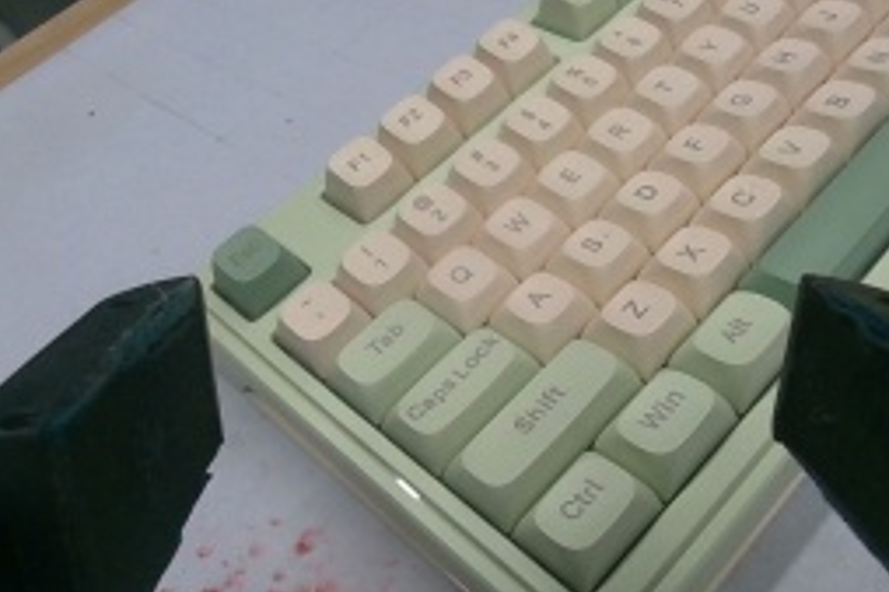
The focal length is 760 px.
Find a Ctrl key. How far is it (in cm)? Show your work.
Location: (596, 513)
Edges: (547, 568), (626, 475)
Size in pixels = √((626 - 547)² + (568 - 475)²) = 122 px
Actual size ≈ 2.2 cm
Depth = focal length × actual size / size in pixels = 760 × 2.2 / 122 = 13.7 cm
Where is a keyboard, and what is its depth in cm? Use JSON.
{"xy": [750, 117], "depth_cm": 18.0}
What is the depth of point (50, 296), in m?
0.257
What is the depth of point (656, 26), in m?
0.207
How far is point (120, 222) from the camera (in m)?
0.273
